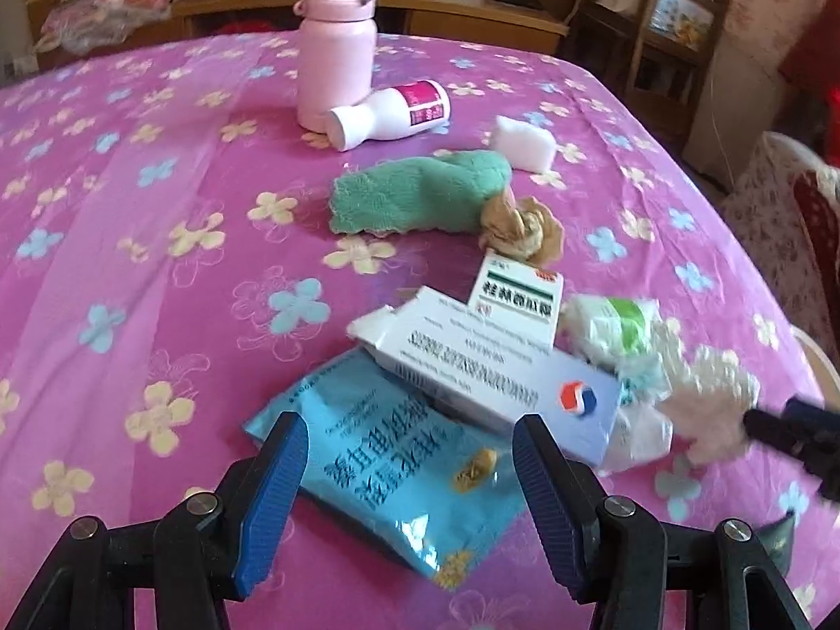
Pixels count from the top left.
The green towel measures 5.0 cm across.
The distance from the pink bottle seen at (336,29) to the white sponge block seen at (524,145) is 19.2 cm.
The estimated length of the green towel is 11.1 cm.
Comparing how far the green towel and the white sponge block are from the camera, the farther is the white sponge block.
Of the pink bottle seen at (336,29) and the magenta label, the shallower in depth is the pink bottle.
